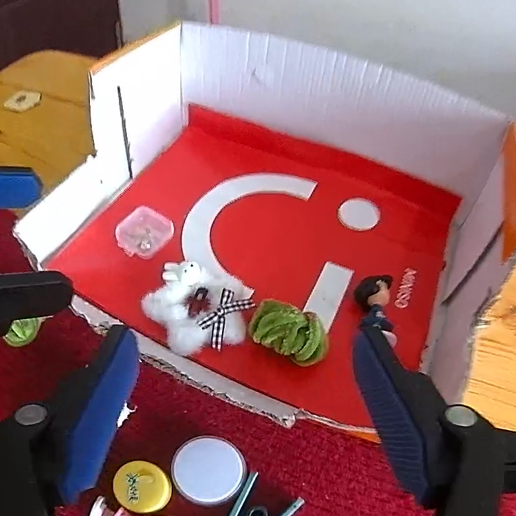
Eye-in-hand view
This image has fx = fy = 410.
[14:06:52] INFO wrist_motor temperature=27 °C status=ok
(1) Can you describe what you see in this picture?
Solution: Your gripper is over a dark red cloth, facing an open cardboard box with a red base that holds a fluffy white rabbit toy, a green leafy-looking item, a small figurine and a little clear case, with round lids lying outside it.
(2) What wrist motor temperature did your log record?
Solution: The log recorded a wrist motor temperature of 27 °C.
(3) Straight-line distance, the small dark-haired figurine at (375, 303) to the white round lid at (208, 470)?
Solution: Approx. 140 mm.
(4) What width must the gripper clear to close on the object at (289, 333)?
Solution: Approx. 27 mm.
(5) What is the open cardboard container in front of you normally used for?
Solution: Holding or packing things
